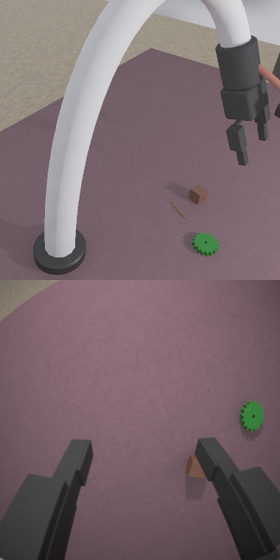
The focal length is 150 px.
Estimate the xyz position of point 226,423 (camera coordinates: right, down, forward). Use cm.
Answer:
(14.1, 0.7, 22.6)

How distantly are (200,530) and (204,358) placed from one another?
1.084ft

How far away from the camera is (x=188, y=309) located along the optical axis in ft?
0.704

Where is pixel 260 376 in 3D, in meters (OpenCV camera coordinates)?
(0.215, -0.072, 0.209)

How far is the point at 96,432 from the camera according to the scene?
25.5 centimetres

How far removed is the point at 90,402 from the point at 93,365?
0.065m

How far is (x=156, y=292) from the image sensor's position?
217mm

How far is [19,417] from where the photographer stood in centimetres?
28.0

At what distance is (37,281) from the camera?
1107 millimetres

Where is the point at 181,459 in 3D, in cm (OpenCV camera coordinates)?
(6.7, 6.4, 24.1)

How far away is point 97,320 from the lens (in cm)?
23.7

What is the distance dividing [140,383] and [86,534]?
36.0 cm

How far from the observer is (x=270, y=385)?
207mm

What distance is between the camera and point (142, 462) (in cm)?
24.9

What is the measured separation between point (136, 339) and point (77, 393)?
139mm

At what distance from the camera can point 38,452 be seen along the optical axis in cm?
27.9
